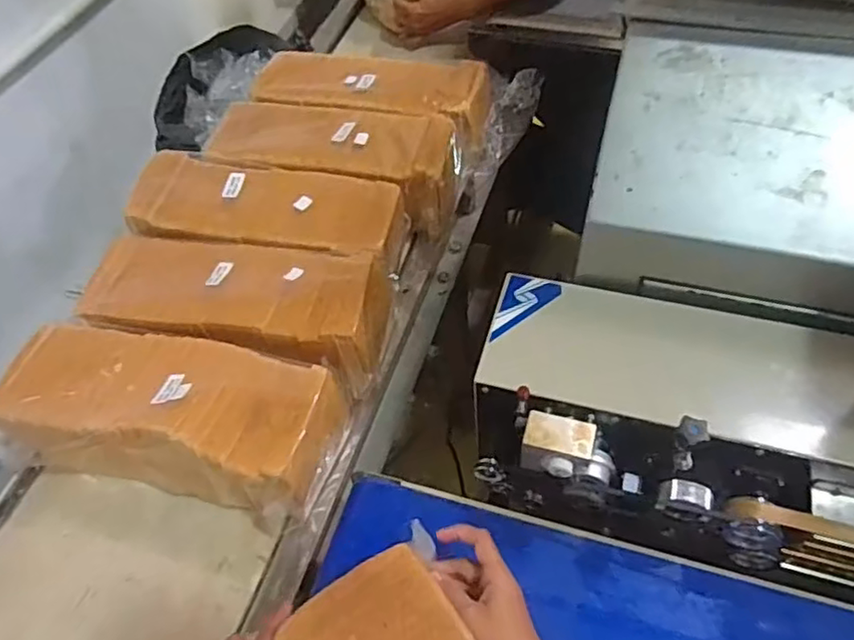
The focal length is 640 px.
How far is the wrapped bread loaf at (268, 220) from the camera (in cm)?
85.6
